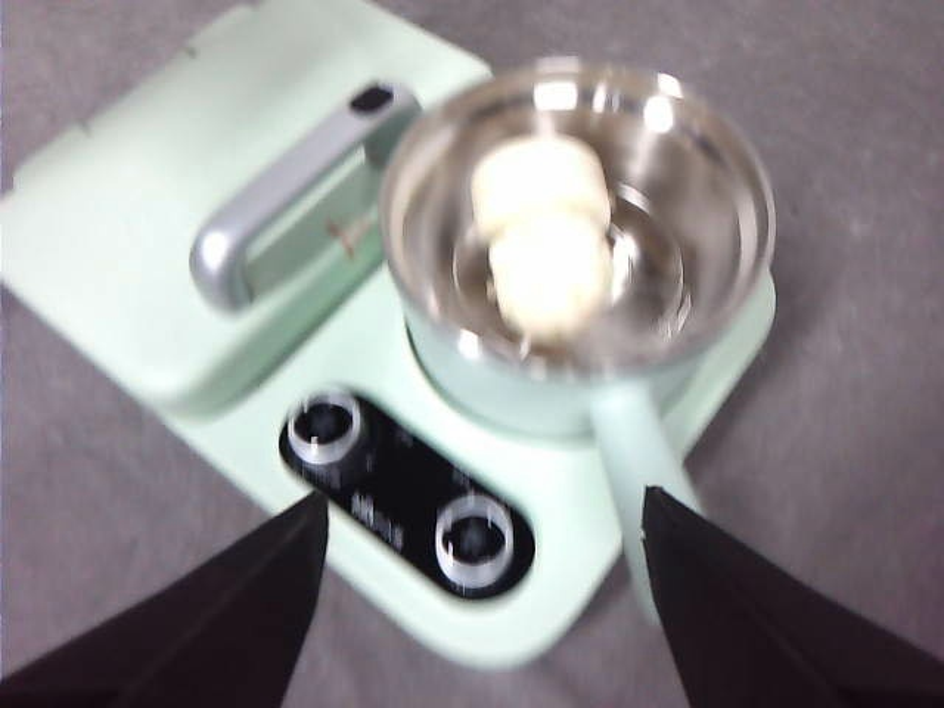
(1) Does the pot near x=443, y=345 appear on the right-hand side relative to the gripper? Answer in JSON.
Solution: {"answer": false}
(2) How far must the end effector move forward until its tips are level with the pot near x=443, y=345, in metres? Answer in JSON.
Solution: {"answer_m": 0.14}
